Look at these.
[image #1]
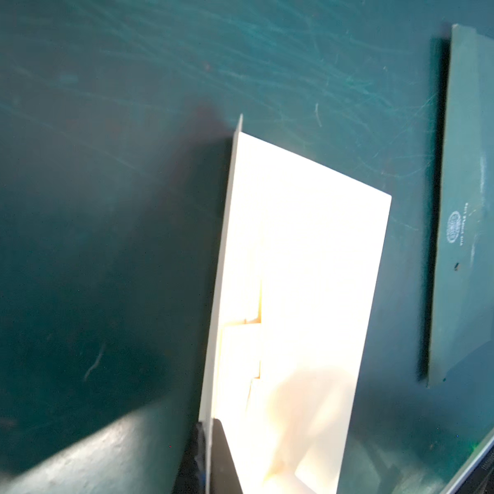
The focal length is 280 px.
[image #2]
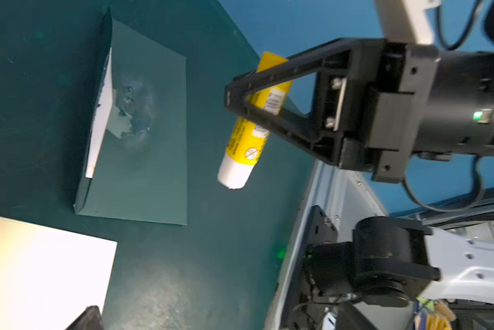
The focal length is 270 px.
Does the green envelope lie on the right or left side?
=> left
